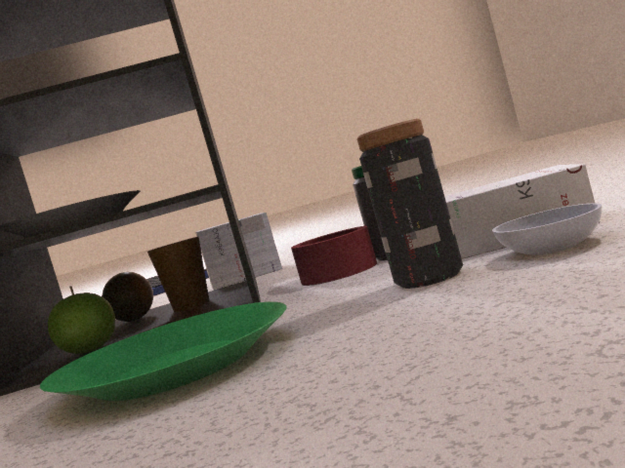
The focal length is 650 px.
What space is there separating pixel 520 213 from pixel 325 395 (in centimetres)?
37.4

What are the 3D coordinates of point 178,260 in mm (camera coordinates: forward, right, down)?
(812, -169, 34)

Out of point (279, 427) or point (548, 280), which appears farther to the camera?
point (548, 280)

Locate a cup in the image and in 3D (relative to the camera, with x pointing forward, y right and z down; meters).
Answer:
(182, 273), at (0.815, -0.165, 0.050)

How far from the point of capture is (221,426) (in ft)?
1.163

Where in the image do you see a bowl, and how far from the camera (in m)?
(551, 233), 0.539 m

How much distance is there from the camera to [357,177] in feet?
2.647

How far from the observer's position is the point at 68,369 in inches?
21.35

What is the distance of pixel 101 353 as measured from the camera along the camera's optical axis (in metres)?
0.578

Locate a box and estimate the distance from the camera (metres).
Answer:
(513,204), 0.651 metres

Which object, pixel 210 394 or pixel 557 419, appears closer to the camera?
pixel 557 419

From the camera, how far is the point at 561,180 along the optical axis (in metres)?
0.644

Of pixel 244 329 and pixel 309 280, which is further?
pixel 309 280

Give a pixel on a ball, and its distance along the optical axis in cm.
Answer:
(128,295), 83.4 cm

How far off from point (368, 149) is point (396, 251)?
0.095 metres

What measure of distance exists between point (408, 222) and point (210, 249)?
513 millimetres

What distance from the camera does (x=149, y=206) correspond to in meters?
0.640

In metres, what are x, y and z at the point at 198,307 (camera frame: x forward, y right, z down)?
(0.814, -0.143, 0.093)

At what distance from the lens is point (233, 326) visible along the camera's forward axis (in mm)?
585

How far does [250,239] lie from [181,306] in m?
0.233

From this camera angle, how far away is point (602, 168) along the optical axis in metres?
1.208
